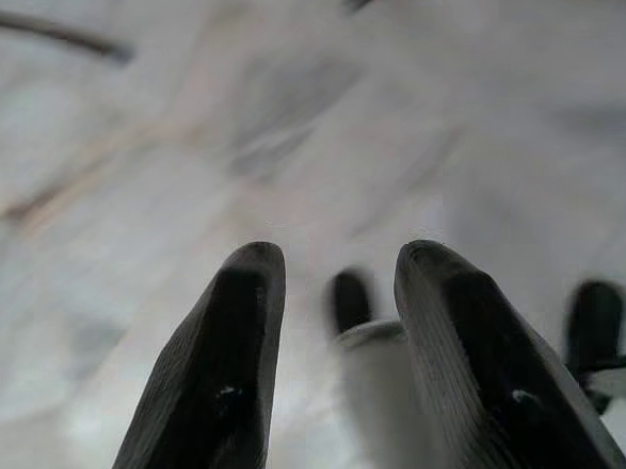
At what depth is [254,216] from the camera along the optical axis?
2.195 ft

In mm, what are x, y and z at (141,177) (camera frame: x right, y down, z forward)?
(-282, -94, 705)

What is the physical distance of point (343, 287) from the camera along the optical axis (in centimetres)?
64.7

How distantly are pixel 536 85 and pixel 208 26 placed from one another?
56.8cm

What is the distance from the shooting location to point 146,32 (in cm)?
73.2

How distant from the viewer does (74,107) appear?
0.724m

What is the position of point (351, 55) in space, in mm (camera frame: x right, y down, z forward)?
(64, -298, 715)

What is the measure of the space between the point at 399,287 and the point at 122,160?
0.711 meters

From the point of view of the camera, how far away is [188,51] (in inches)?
28.60

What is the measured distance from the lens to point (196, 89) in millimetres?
717

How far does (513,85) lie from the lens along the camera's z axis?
72.6 centimetres

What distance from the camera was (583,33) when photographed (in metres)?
0.735

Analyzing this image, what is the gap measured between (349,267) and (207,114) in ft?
1.117

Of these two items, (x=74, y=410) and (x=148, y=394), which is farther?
(x=74, y=410)

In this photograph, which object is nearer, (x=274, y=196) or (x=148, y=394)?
(x=148, y=394)

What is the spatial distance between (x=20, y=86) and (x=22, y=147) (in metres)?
0.107

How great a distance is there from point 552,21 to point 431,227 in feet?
1.412

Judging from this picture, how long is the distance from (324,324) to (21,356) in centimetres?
48.9

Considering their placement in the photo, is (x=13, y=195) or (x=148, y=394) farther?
(x=13, y=195)

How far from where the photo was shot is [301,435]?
652mm

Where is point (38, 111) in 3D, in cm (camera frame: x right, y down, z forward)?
(-46.7, -21.0, 72.5)
